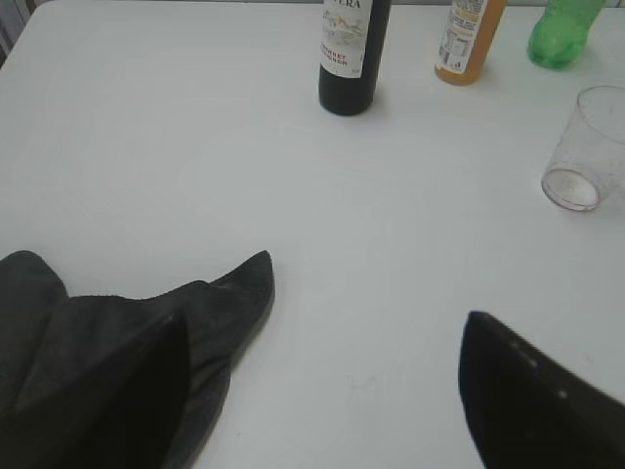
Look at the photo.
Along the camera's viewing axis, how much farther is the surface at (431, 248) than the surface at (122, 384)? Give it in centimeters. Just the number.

29

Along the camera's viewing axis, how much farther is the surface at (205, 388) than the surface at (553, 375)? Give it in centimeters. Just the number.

20

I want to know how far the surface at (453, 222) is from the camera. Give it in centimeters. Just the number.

40

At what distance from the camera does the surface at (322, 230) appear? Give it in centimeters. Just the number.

38

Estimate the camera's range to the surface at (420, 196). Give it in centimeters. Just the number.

41

